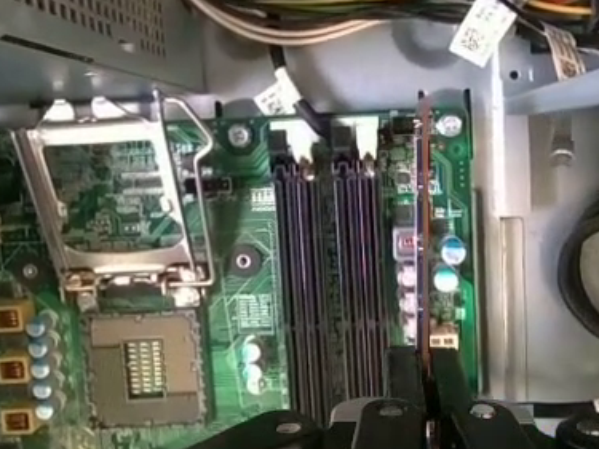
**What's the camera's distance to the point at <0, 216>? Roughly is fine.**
9 inches from the camera.

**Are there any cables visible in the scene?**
Yes, there are.

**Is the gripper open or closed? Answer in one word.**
Closed

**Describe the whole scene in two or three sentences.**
The view looks down into an open computer case with a green motherboard, an open metal socket frame and dark memory slots. A black gripper at the bottom holds a thin board edge-on above the right side of the motherboard. Bundled cables with white labels run along the top of the case.

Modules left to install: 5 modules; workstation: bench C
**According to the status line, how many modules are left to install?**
5 modules

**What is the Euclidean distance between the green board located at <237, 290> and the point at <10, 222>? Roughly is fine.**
Around 3 inches.

